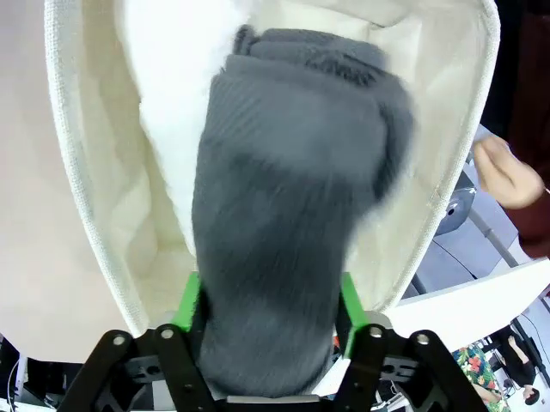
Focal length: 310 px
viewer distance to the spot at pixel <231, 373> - 12.6 cm.
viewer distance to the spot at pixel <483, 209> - 128.6 cm.
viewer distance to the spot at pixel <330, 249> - 11.4 cm.
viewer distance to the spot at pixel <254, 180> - 10.7 cm.
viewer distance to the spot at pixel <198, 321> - 11.3 cm.
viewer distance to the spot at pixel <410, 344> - 9.6 cm.
